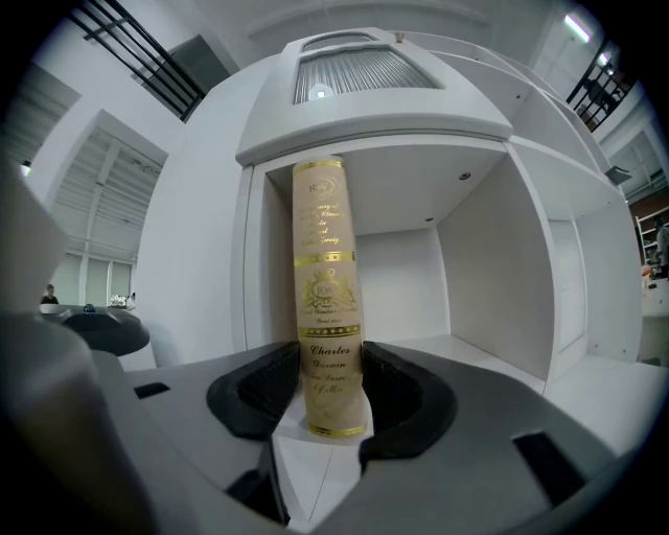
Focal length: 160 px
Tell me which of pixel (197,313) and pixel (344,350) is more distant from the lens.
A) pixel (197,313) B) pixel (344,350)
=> A
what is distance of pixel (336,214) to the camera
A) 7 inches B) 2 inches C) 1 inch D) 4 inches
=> D
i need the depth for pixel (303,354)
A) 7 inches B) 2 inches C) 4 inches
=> C
